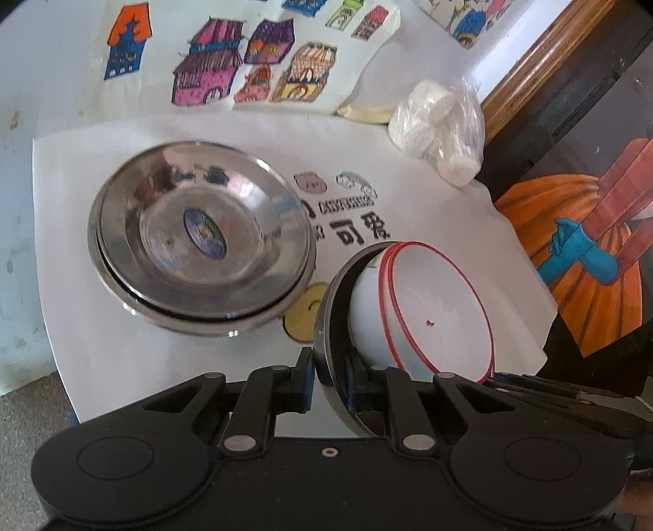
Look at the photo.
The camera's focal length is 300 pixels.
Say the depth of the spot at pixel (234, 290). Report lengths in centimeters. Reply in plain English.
The spot at pixel (234, 290) sits about 19.0 centimeters away.
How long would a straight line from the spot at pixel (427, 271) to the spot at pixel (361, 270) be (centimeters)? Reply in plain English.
4.7 centimeters or so.
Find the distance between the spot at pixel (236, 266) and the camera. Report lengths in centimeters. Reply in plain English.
Maybe 21.1 centimeters.
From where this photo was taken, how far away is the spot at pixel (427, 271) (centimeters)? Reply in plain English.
Close to 17.3 centimeters.
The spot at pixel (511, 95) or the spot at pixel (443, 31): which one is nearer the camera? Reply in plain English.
Going with the spot at pixel (443, 31).
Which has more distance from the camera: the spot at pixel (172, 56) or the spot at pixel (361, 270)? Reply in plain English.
The spot at pixel (172, 56).
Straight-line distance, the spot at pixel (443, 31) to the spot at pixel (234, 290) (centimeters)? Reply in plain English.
Around 53.6 centimeters, point to point.
